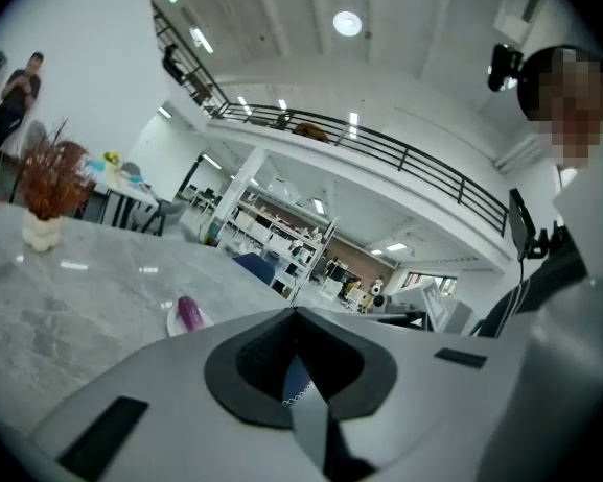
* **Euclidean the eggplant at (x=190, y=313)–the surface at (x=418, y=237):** 4.6 m.
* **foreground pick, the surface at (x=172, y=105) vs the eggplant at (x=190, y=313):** The eggplant at (x=190, y=313).
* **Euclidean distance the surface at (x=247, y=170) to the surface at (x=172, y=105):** 2.8 m.
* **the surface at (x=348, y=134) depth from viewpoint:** 2.9 m.
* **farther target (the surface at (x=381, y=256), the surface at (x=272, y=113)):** The surface at (x=381, y=256).
